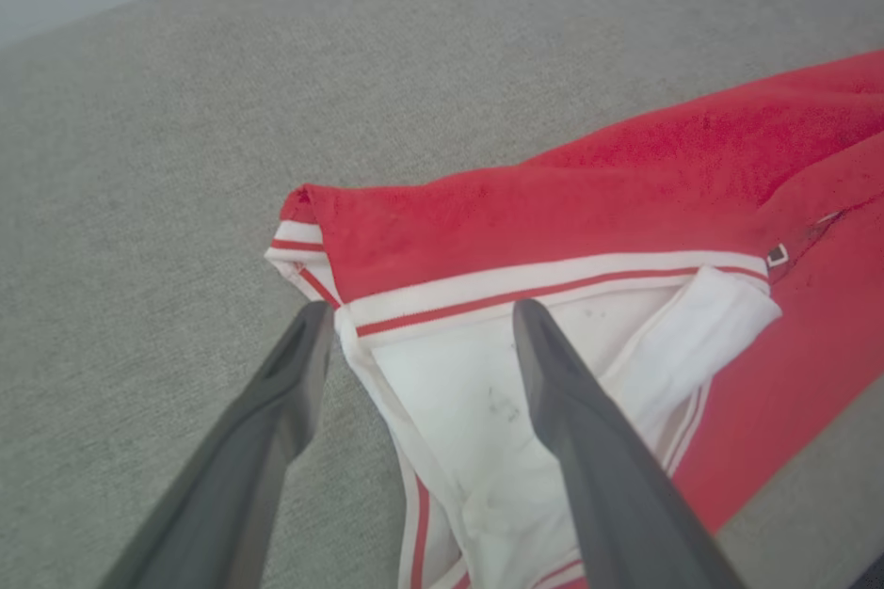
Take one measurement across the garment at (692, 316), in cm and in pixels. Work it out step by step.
True size ≈ 18.3 cm
Endpoints: (645, 115), (738, 509)
Size in pixels = √((738 - 645)² + (509 - 115)²) = 405 px
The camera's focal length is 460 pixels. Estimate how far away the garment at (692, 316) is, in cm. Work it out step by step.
Distance from the camera = focal length · true size / size in pixels = 460 · 18.3 / 405 = 20.8 cm
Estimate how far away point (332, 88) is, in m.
0.255
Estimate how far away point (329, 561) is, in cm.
15.7
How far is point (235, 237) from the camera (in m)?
0.208
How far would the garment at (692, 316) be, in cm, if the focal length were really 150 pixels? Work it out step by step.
Distance from the camera = focal length · true size / size in pixels = 150 · 18.3 / 405 = 6.8 cm
